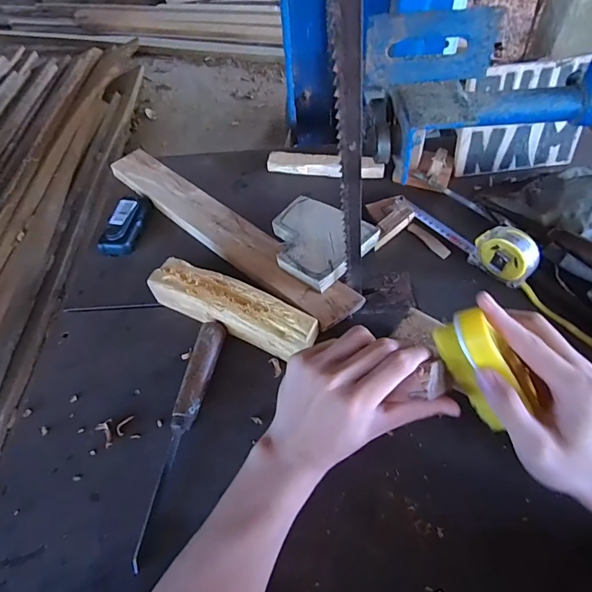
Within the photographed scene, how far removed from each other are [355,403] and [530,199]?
42.3 centimetres

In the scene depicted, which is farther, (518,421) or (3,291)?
(3,291)

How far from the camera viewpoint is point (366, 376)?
0.29 meters

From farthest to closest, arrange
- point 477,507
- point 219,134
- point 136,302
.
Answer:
point 219,134 → point 136,302 → point 477,507

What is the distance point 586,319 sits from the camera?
45.5 centimetres

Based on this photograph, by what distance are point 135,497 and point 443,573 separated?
0.28 m

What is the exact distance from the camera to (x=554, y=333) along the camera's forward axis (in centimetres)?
30.3

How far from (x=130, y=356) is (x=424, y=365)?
34.1cm

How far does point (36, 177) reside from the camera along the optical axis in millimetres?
1455

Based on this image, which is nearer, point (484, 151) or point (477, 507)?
point (477, 507)

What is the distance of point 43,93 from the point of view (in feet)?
5.36

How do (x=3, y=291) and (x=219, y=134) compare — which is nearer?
(x=3, y=291)

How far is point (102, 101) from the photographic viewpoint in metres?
1.84

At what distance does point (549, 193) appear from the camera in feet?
1.72

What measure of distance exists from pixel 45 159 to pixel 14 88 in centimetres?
26.7

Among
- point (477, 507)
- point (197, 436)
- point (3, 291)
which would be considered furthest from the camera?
point (3, 291)

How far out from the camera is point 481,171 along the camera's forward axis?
624mm

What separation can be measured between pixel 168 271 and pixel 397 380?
32.3cm

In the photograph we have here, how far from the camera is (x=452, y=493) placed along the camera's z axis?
0.37 metres

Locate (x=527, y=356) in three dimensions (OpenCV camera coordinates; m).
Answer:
(0.164, 0.043, 0.290)

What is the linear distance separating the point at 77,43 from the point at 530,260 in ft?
8.41

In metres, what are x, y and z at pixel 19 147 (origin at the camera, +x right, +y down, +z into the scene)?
(-0.993, -0.533, 1.470)

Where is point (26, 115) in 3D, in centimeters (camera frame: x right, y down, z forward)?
(-99.9, -67.0, 151.5)
